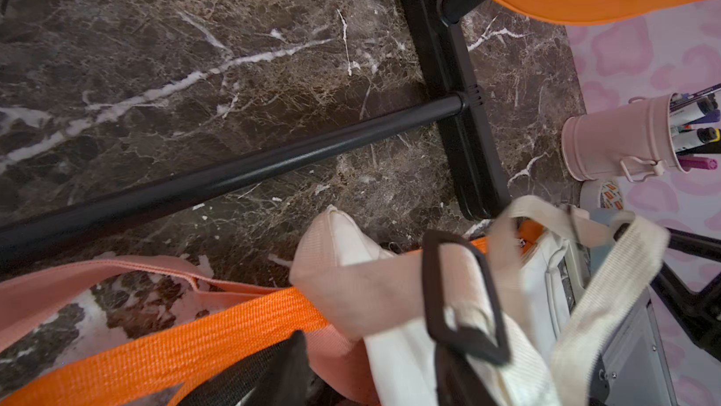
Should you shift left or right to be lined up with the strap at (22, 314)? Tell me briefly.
The strap at (22, 314)? left.
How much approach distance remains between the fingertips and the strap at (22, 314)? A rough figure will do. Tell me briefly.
39 mm more.
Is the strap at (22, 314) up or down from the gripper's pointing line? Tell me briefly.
Move the gripper down.
